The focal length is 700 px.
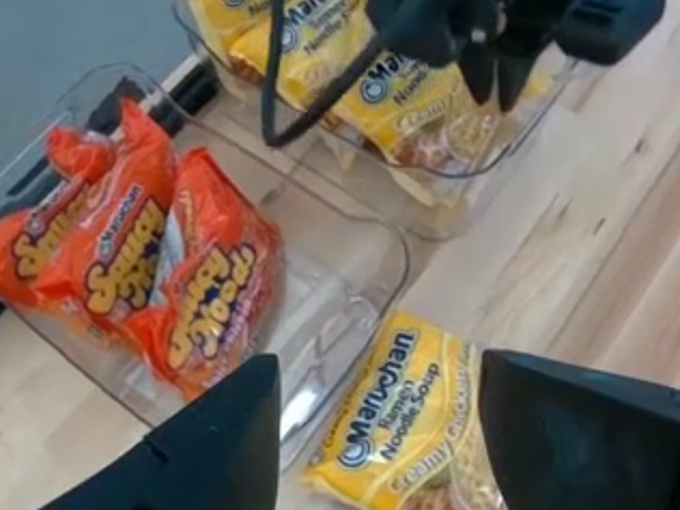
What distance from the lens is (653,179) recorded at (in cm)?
52.1

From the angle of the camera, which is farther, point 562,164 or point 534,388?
point 562,164

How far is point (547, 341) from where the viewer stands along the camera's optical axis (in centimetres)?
47.1

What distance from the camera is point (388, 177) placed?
1.743 feet

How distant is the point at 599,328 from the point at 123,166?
0.33 meters

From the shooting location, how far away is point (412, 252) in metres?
0.50

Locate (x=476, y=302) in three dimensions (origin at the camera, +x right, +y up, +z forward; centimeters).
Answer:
(9.4, -3.3, 48.5)

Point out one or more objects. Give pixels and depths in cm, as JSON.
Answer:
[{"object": "loose yellow packet", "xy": [403, 440], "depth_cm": 39.8}]

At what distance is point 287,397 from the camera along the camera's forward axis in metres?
0.46

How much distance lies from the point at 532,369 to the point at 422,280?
0.40 meters

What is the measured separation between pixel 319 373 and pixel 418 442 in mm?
95

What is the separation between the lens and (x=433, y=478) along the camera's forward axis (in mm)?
391

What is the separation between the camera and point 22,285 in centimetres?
40.9

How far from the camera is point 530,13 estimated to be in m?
0.39

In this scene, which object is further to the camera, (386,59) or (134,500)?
(386,59)

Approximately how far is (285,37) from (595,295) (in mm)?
282

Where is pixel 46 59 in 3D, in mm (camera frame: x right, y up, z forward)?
(-734, 488, 1710)

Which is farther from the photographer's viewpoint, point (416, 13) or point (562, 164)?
point (562, 164)
